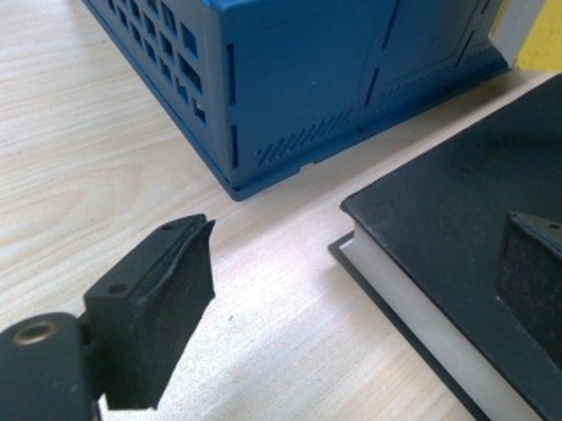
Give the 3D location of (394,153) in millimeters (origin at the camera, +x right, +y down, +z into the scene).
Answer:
(67, -34, 221)

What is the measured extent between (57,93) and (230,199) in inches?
4.78

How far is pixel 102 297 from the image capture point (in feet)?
0.208

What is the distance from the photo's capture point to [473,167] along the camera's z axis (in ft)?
0.546

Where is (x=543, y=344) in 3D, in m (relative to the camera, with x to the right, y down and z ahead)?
(0.056, 0.029, 0.076)

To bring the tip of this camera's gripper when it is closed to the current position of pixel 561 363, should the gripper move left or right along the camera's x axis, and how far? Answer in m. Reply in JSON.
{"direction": "right", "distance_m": 0.035}

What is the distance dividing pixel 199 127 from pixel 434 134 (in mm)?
144

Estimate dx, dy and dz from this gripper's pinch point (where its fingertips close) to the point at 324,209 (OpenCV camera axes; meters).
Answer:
(0.002, -0.008, 0.082)

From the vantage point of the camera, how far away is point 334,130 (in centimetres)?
20.7

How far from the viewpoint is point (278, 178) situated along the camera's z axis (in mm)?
199

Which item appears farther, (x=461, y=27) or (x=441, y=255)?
(x=461, y=27)

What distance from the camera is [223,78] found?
5.34 inches

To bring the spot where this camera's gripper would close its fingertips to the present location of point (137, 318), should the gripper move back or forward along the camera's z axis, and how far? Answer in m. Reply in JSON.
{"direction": "back", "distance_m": 0.049}

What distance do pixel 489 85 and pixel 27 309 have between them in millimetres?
307

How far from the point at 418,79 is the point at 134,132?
0.166 m

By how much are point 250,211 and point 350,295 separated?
0.208 ft

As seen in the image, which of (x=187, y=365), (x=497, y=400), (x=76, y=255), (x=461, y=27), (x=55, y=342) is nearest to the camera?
(x=55, y=342)

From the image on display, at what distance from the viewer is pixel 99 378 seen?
0.066 meters

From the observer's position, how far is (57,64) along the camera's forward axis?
0.241 m

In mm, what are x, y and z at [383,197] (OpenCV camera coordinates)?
(42, -5, 153)

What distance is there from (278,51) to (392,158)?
0.345 feet

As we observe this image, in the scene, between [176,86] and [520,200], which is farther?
[176,86]

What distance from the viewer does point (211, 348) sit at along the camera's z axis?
0.153 m

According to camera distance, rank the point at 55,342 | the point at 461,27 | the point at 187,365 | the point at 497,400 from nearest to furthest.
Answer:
the point at 55,342 → the point at 497,400 → the point at 187,365 → the point at 461,27

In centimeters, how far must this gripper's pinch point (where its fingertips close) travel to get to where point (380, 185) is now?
5.2

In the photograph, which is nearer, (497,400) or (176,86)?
(497,400)

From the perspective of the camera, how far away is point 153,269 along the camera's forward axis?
0.239ft
